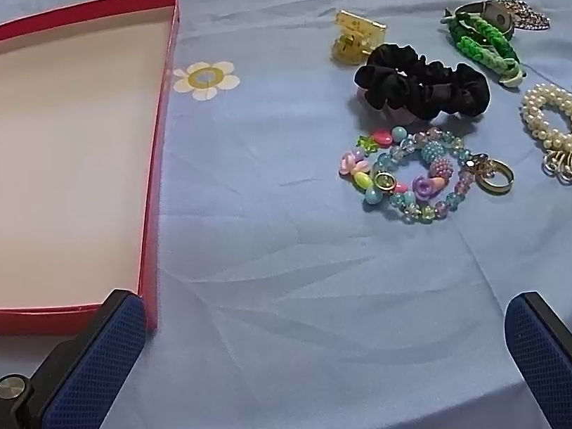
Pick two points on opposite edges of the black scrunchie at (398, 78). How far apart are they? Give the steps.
Physical size: about 8.5 cm
Opposite edges: (358, 69), (488, 100)
Size in the image = sqrt((488 - 358)^2 + (100 - 69)^2) = 134 px
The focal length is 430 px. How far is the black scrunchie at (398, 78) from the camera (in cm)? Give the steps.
Depth = focal length * physical size / size in the image = 430 * 8.5 / 134 = 27.3 cm
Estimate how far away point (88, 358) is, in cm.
7.7
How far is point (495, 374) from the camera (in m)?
0.164
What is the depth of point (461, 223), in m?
0.222
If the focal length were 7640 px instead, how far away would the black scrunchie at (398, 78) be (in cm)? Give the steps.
Depth = focal length * physical size / size in the image = 7640 * 8.5 / 134 = 484.6 cm
